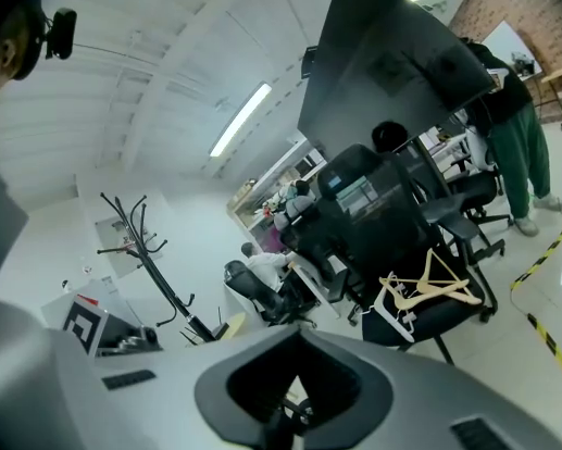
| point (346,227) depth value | 2.9 feet |
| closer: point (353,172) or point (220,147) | point (353,172) |
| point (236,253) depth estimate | 7.8 feet |
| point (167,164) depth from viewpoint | 7.5 feet |
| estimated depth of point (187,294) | 4.7 feet |
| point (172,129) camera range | 6.0 feet |
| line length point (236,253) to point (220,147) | 5.0 feet |
